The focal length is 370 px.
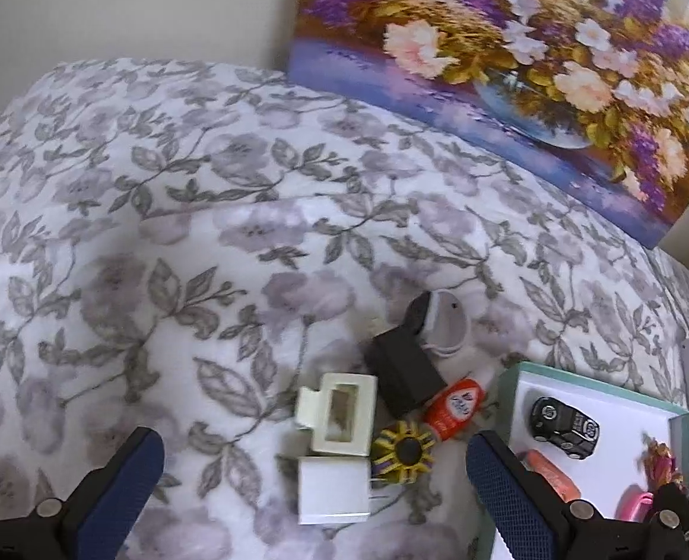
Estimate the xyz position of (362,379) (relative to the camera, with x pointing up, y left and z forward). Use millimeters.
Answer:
(-61, -12, 219)

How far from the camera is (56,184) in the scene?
29.4 cm

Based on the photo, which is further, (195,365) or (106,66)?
(106,66)

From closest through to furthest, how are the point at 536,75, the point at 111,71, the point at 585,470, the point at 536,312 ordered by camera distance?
1. the point at 585,470
2. the point at 536,312
3. the point at 536,75
4. the point at 111,71

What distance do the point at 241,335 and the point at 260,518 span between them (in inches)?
5.00

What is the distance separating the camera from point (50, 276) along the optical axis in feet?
0.79

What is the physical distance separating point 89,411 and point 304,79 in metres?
0.44

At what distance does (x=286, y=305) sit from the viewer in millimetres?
268

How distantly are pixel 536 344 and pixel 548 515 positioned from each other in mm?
261

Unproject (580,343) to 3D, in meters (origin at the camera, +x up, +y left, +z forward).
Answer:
(-0.054, -0.233, 0.300)

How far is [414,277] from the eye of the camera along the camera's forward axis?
0.30 m

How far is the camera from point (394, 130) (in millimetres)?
407

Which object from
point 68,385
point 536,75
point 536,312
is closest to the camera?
point 68,385

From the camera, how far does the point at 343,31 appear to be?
36.8cm

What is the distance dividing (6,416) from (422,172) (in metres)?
0.45

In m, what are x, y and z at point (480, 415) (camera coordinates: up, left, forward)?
(-0.100, -0.105, 0.250)

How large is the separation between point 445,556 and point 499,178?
0.39m

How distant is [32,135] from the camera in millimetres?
332

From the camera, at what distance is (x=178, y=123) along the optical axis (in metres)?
0.36

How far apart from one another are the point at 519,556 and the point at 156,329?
255mm

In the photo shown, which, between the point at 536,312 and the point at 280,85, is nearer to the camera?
the point at 536,312

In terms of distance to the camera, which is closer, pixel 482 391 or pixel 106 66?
pixel 482 391

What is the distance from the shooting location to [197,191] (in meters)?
0.31
